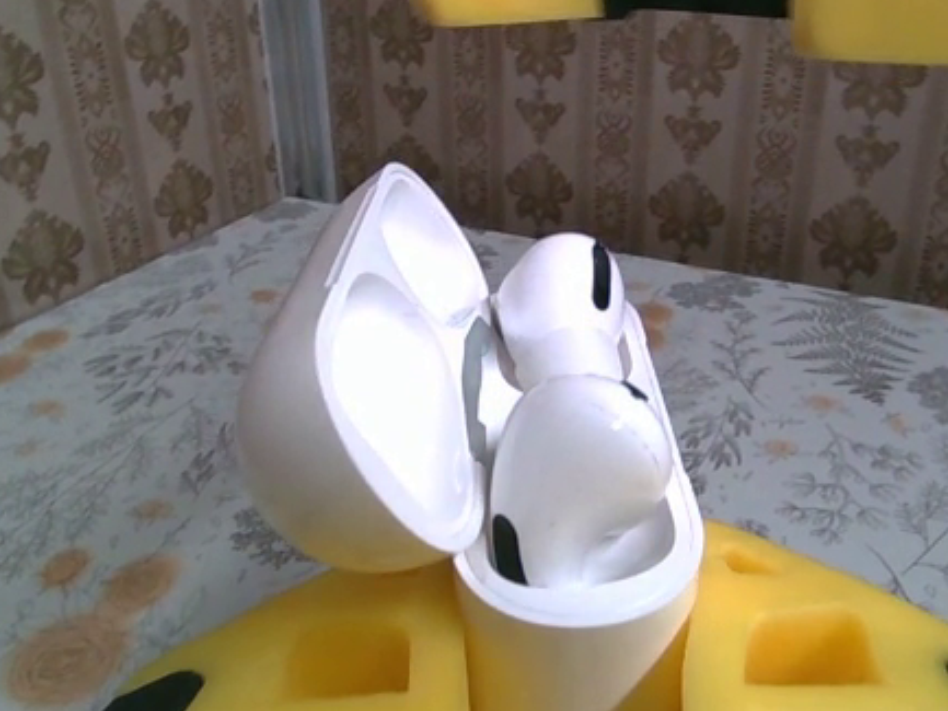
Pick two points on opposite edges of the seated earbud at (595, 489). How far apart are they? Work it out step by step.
Physical size ≈ 1.4 cm
Endpoints: (495, 458), (656, 508)
Size in the image = sqrt((656 - 495)^2 + (508 - 458)^2) = 169 px
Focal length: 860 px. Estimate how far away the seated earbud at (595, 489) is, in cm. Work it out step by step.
Depth = focal length * physical size / size in the image = 860 * 1.4 / 169 = 7.1 cm
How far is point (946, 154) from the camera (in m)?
0.644
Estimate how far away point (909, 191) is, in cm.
66.5
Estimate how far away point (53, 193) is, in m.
0.639
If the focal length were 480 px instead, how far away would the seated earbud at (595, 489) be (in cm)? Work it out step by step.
Depth = focal length * physical size / size in the image = 480 * 1.4 / 169 = 4.0 cm
